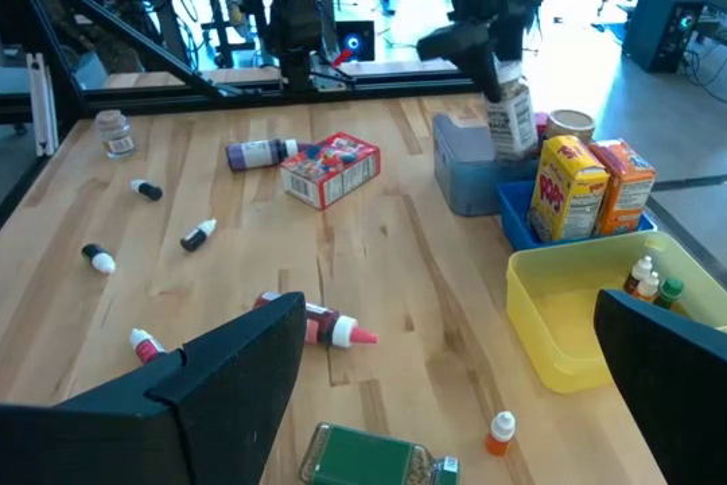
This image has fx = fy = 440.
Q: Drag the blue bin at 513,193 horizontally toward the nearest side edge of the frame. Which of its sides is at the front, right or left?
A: right
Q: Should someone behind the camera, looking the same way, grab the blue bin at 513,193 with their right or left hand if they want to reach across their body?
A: left
